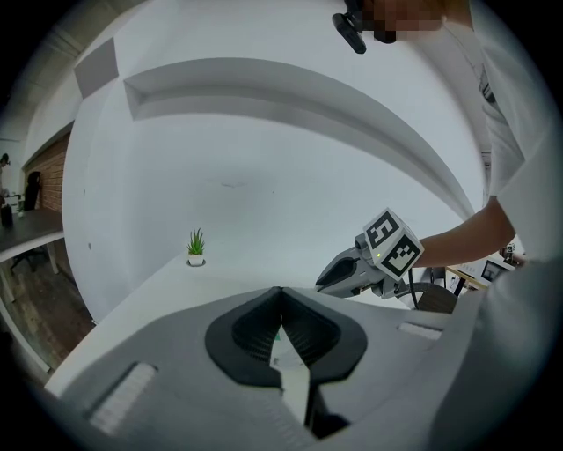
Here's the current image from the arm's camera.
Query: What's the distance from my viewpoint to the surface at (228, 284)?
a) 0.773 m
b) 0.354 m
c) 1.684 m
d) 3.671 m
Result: b) 0.354 m
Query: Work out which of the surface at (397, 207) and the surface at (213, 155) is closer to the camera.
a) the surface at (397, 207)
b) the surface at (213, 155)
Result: b) the surface at (213, 155)
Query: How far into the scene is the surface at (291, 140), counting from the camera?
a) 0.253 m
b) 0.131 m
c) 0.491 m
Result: c) 0.491 m
